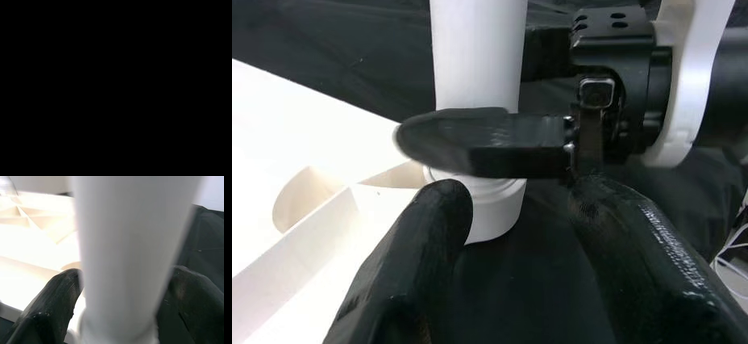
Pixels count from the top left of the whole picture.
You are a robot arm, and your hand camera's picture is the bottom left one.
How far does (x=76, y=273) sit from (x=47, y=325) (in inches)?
1.07

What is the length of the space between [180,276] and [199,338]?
1.16 inches

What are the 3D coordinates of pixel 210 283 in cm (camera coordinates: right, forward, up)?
(4.6, 6.6, -1.2)

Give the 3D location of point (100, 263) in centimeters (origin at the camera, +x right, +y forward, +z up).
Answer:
(-0.5, 6.3, -0.2)

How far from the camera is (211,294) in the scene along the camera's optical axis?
61 mm

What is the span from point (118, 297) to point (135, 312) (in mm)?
12

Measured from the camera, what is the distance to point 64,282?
70 mm

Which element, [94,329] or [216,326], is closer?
[216,326]

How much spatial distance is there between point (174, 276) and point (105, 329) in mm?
47

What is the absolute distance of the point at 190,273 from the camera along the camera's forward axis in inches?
2.88

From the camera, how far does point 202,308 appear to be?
6.2 cm

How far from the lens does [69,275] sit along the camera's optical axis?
0.242 feet

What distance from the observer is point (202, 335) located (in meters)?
0.06

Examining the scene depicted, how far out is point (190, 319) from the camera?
0.224ft

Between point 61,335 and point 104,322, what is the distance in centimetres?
2.1

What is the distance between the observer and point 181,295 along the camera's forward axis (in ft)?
0.24

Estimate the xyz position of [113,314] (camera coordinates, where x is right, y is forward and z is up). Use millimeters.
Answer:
(1, 68, -27)

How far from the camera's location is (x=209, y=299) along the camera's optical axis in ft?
0.20
